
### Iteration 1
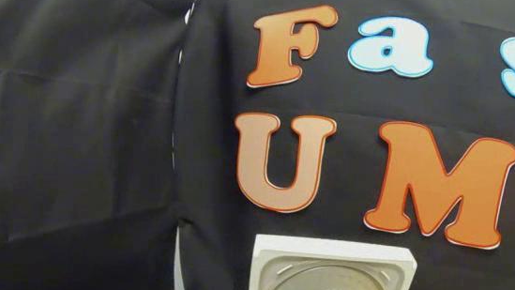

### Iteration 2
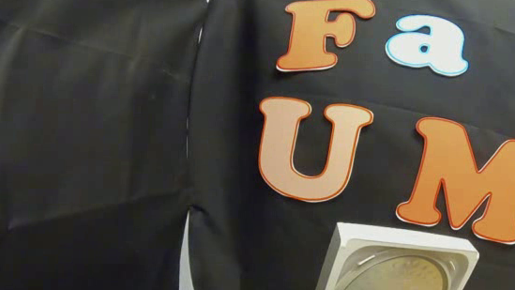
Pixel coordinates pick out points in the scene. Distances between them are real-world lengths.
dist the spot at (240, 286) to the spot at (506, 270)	35 inches.
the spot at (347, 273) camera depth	13 inches.
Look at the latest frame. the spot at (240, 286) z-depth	39 inches.
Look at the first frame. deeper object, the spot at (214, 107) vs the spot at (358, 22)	The spot at (214, 107).
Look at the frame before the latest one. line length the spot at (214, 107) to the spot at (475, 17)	35 inches.
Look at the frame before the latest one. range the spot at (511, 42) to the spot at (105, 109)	44 inches.
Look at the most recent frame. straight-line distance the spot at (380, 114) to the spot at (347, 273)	21 inches.
